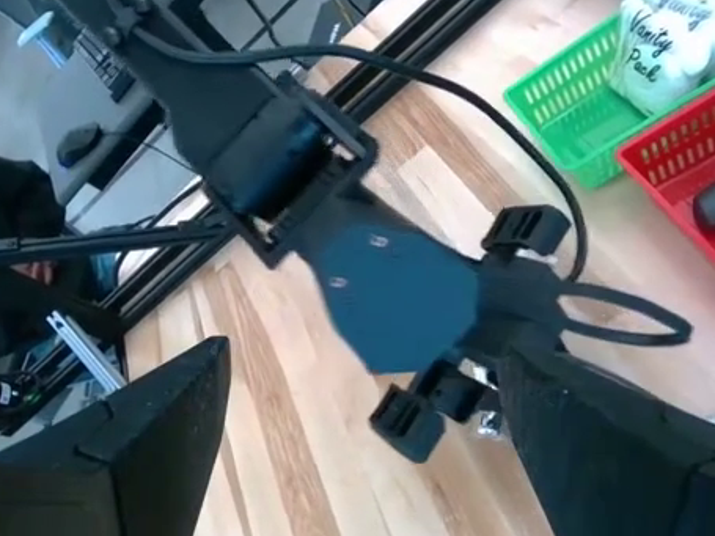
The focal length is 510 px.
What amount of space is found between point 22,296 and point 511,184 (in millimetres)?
590

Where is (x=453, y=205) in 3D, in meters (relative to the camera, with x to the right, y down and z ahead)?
(0.093, -0.062, 0.511)

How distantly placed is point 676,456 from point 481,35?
2.005ft

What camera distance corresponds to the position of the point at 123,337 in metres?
0.72

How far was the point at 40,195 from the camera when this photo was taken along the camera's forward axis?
104.5 cm

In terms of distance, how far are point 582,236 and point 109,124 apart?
0.85m

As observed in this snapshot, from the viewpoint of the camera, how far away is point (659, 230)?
0.40 meters

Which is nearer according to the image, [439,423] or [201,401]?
[201,401]

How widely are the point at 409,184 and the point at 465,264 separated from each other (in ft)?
1.13

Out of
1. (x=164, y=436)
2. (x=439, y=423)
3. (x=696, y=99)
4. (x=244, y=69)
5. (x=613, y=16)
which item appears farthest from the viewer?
(x=613, y=16)

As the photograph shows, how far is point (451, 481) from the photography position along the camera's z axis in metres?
0.40

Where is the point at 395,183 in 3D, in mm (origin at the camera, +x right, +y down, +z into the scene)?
(40, -93, 565)

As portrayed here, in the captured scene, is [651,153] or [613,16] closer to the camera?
[651,153]

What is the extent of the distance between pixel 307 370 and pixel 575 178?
0.993ft

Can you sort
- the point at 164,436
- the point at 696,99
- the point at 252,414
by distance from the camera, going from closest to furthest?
the point at 164,436
the point at 696,99
the point at 252,414

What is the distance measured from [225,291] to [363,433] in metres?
0.28

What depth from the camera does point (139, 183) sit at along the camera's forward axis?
918 mm

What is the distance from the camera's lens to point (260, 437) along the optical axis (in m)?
0.51

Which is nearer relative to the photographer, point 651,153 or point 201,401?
point 201,401

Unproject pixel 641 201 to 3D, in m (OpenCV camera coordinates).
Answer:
(0.222, -0.052, 0.416)

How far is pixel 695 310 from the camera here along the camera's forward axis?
14.35 inches

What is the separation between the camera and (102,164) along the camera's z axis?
0.92m

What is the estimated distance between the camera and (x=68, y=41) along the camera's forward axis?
251.8 centimetres
